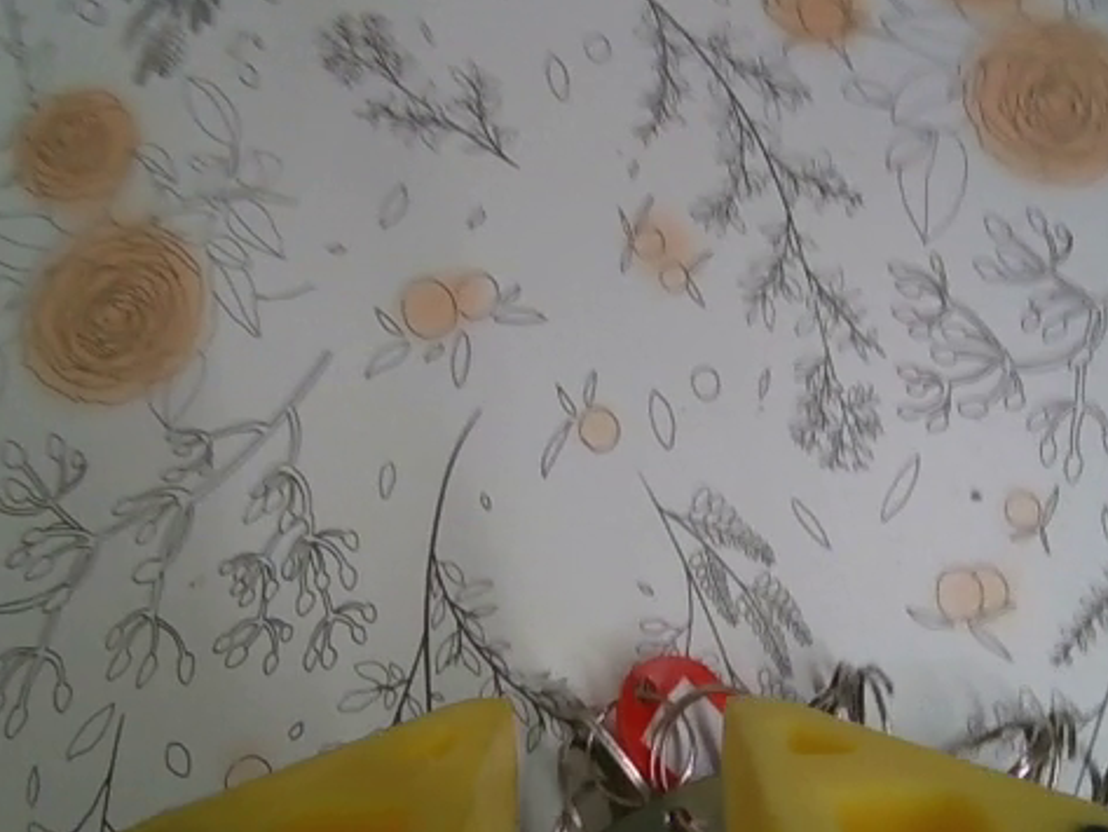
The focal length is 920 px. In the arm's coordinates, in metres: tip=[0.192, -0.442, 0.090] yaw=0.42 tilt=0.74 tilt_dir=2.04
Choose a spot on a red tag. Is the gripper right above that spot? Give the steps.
Red tag: pixel (659, 683)
Spot straight below the gripper: (635, 711)
Offset right in the picture ~ 0.004 m
Offset up in the picture ~ 0.005 m
Picture right, in the arm's axes = (cos(yaw), sin(yaw)) = (cos(0.42), sin(0.42)) = (0.913, 0.408)
Picture up, in the arm's axes = (-sin(yaw), cos(yaw)) = (-0.408, 0.913)
Move = offset right * picture right + offset up * picture up = 0.004 * (0.913, 0.408) + 0.005 * (-0.408, 0.913) = (0.002, 0.006) m
Goal = tip + move = (0.192, -0.442) + (0.002, 0.006) = (0.194, -0.436) m
Length of the move = sqrt(0.002**2 + 0.006**2) = 0.006 m
Lined up (within 0.02 m)? 0.006 < 0.02, so yes
